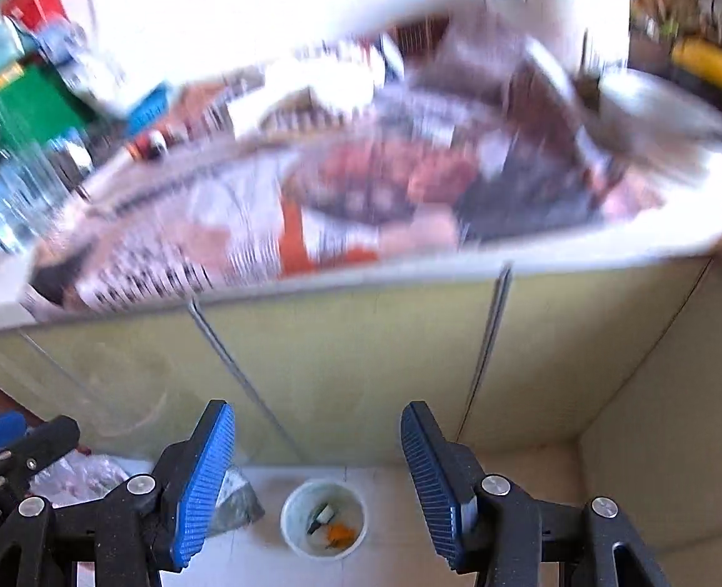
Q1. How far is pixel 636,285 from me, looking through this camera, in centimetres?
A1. 37 cm

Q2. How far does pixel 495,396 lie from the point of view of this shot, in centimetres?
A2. 57 cm

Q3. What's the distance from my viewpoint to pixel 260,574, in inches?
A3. 27 in

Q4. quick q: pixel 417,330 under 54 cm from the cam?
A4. Yes

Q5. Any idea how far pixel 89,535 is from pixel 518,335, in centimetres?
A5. 46 cm

